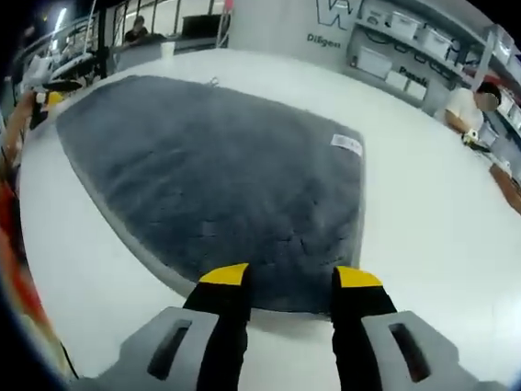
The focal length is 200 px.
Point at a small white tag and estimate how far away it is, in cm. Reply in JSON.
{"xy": [343, 142], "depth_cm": 27.6}
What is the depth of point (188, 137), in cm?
21.9
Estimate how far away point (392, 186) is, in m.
0.24
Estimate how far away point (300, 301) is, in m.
0.11
